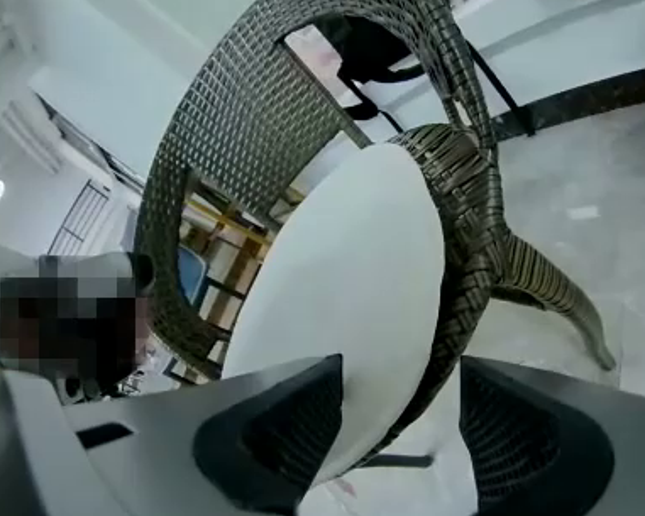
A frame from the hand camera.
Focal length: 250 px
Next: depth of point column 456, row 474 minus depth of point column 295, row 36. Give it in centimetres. about -36.4 centimeters
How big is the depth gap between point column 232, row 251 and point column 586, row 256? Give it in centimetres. about 169.4 centimeters
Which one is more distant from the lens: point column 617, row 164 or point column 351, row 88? point column 351, row 88
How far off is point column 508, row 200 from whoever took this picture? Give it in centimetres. about 51.4 centimeters
